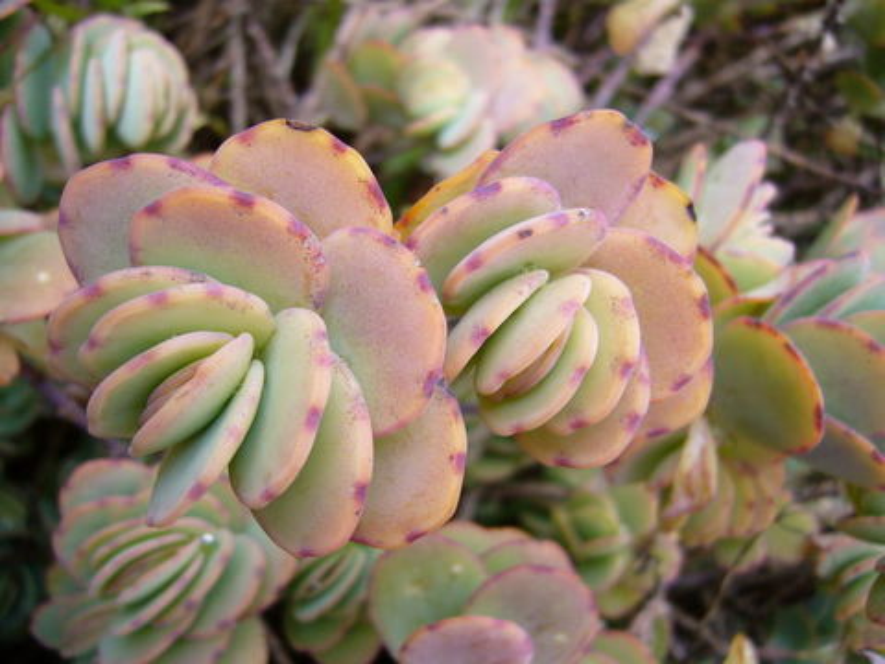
**Which is the closer of the two, the spot at pixel <356, 380> or the spot at pixel <13, 292>?
(a) the spot at pixel <356, 380>
(b) the spot at pixel <13, 292>**
(a)

**Depth reading at the spot at pixel <290, 310>?
(a) 115 mm
(b) 222 mm**
(b)

**Looking at this photo, what's the depth of the leaf with pink margin at <384, 323>?
(a) 392 mm
(b) 223 mm**
(b)

**Q: distance between the rosette of leaves at <262, 338> and the leaf with pink margin at <384, 323>?
(a) 19 mm
(b) 39 mm
(c) 80 mm**
(a)

**Give the 3D distance separating the spot at pixel <356, 380> and the spot at pixel <290, 310>.
(a) 15 mm
(b) 29 mm**
(a)

**what is distance between the spot at pixel <240, 338> and the spot at pixel <13, 292>
(a) 62 mm
(b) 94 mm
(c) 41 mm**
(b)

**What's the range from the camera to the spot at pixel <240, 338>?
(a) 316 mm
(b) 215 mm**
(b)

**Estimate depth: the rosette of leaves at <262, 338>.
(a) 51 mm
(b) 24 mm
(c) 106 mm
(d) 222 mm**
(d)

